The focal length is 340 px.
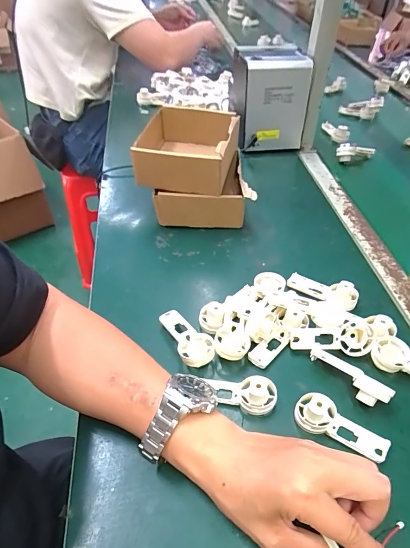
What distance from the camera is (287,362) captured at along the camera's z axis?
0.38 metres

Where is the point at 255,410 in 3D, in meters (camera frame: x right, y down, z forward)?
(0.052, 0.140, 0.316)

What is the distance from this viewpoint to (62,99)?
1213mm

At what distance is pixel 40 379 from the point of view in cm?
33.3

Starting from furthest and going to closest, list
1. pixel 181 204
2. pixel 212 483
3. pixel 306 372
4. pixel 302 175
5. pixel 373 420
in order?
pixel 302 175 > pixel 181 204 > pixel 306 372 > pixel 373 420 > pixel 212 483

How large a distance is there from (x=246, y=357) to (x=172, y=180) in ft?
0.99

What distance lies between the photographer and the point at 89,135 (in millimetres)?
1277

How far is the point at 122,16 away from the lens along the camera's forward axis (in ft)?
3.67

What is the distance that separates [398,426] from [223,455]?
19.2 cm

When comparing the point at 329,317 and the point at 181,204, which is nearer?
the point at 329,317

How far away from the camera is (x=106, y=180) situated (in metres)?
0.73

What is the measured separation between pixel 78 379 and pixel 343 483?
0.775 feet

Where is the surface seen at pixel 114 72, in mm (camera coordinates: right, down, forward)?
(-276, -592, 1337)

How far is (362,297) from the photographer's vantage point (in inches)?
18.07

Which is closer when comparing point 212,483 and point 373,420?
point 212,483

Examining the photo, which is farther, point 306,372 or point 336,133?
point 336,133

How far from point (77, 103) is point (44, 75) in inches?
3.79

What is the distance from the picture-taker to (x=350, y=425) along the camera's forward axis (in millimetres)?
301

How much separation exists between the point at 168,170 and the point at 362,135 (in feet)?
2.27

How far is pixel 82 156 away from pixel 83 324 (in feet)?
3.58

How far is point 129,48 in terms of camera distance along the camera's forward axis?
3.746 feet

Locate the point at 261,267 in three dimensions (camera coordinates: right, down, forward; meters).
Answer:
(0.085, 0.001, 0.512)

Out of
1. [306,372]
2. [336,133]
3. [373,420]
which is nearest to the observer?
[373,420]
